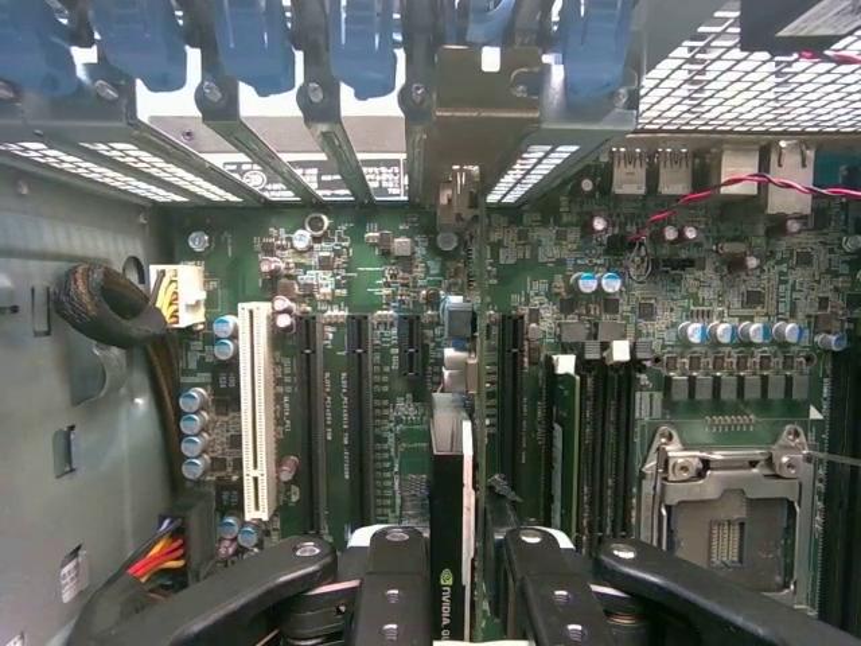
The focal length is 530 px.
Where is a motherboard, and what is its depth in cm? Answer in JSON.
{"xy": [638, 373], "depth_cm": 22.1}
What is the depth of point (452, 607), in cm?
12.9
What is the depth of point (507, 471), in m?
0.22
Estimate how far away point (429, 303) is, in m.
0.22
